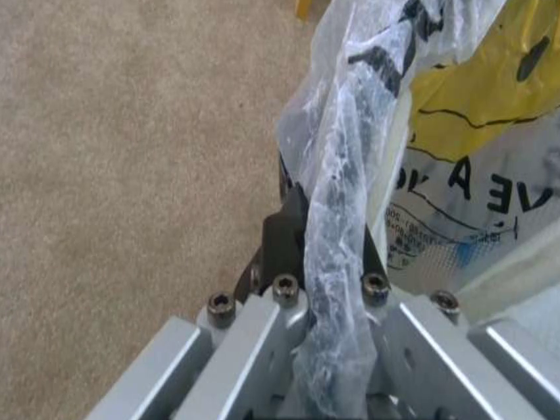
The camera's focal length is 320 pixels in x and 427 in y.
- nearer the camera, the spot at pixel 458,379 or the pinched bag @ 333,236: the spot at pixel 458,379
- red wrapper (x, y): no red wrapper in this image
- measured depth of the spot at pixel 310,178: 0.136 m
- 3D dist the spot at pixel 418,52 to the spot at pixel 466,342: 0.084 m
